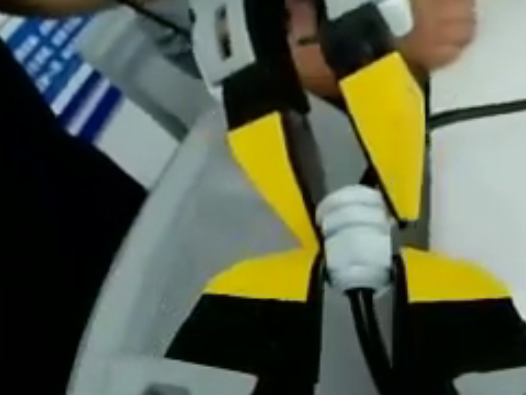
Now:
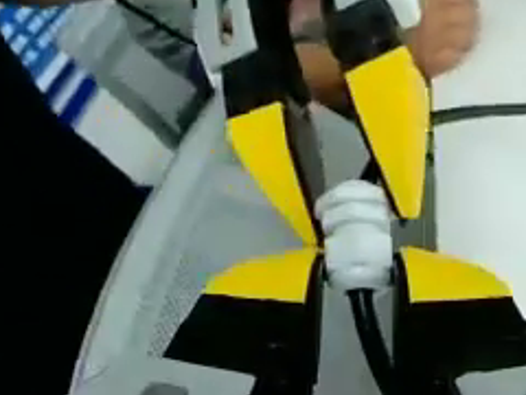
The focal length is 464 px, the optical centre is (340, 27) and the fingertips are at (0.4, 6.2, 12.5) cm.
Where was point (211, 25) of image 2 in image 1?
[209, 40]
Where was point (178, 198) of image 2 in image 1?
[177, 199]
